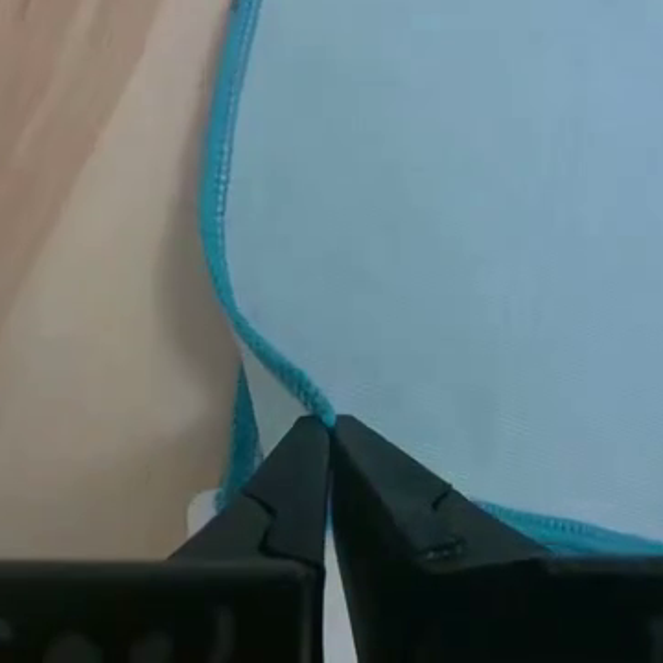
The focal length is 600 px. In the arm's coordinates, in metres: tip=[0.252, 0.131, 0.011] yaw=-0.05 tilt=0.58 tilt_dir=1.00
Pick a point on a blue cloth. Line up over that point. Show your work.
Blue cloth: pixel (511, 185)
Where the gripper would land: (274, 432)
Error right in the picture ≈ 0.070 m
Error up in the picture ≈ 0.069 m
Picture right, in the arm's axes = (cos(yaw), sin(yaw)) = (cos(-0.05), sin(-0.05)) = (0.999, -0.050)
Picture up, in the arm's axes = (-sin(yaw), cos(yaw)) = (0.050, 0.999)
Move = error right × picture right + error up × picture up = 0.070 × (0.999, -0.050) + 0.069 × (0.050, 0.999) = (0.073, 0.065) m
Target = tip + move = (0.252, 0.131) + (0.073, 0.065) = (0.325, 0.196) m
Distance to move = √(0.073² + 0.065²) = 0.098 m
Already lined up (within 0.02 m)? 0.098 ≥ 0.02, so no
